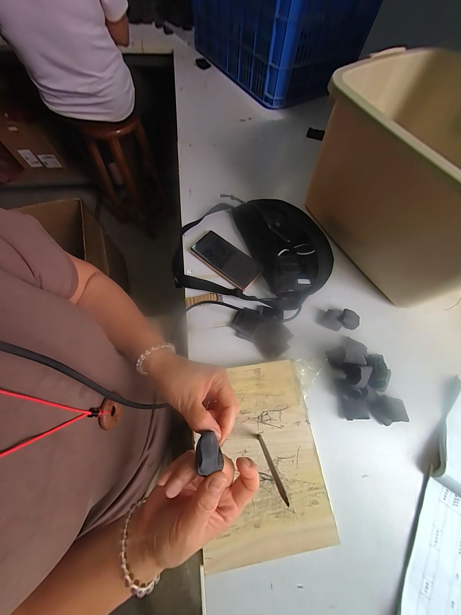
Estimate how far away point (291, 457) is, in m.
0.317
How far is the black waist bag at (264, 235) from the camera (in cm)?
46.2
